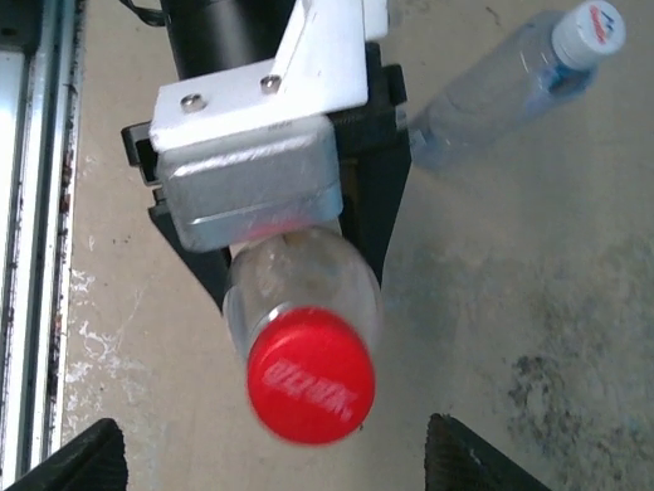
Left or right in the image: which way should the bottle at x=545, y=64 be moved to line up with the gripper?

left

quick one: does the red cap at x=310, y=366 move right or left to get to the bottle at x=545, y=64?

right

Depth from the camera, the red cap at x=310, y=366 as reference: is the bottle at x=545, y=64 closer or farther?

farther

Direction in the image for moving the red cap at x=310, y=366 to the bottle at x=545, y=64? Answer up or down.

up

